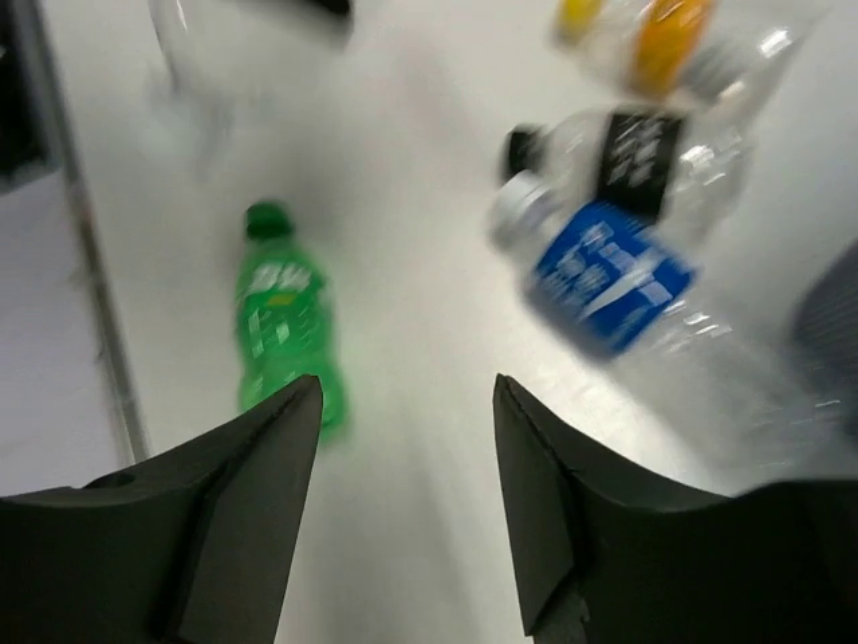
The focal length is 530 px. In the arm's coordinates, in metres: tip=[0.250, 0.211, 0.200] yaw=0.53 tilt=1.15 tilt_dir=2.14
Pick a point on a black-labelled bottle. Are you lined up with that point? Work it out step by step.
Black-labelled bottle: pixel (641, 149)
Spot straight below the gripper: (446, 433)
Gap right in the image ≈ 0.111 m
Gap up in the image ≈ 0.148 m
Image right, in the arm's axes = (cos(yaw), sin(yaw)) = (cos(0.53), sin(0.53)) = (0.863, 0.506)
Image up, in the arm's axes = (-sin(yaw), cos(yaw)) = (-0.506, 0.863)
Move = gap right × image right + gap up × image up = 0.111 × (0.863, 0.506) + 0.148 × (-0.506, 0.863) = (0.021, 0.184) m
Goal = tip + move = (0.250, 0.211) + (0.021, 0.184) = (0.271, 0.395) m
Length of the move = √(0.021² + 0.184²) = 0.185 m
Lined up (within 0.02 m)? 0.185 ≥ 0.02, so no
